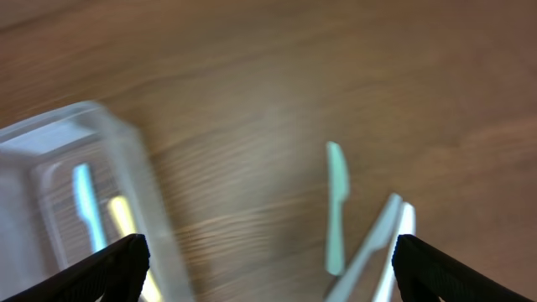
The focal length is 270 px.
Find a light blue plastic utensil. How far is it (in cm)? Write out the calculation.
Position in the image: (338, 173)
Endpoints: (337, 274), (338, 144)
Size in pixels = sqrt((338 - 337)^2 + (274 - 144)^2) = 130 px
Real size: about 17.4 cm
Distance = focal length * real size / size in pixels = 270 * 17.4 / 130 = 36.1 cm
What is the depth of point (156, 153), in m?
0.390
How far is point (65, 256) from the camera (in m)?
0.382
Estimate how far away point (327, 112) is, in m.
0.383
